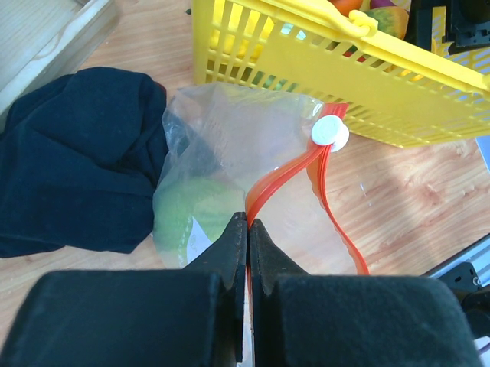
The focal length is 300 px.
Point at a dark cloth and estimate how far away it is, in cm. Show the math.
Position in the image: (84, 149)
Endpoints: (83, 70), (83, 248)
Size in the image = 248 − 70 = 178 px
Real size ≈ 18.7 cm
Depth = focal length × real size / size in the image = 300 × 18.7 / 178 = 31.5 cm
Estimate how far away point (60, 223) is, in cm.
27.9
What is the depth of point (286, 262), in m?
0.09
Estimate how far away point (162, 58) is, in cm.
42.6
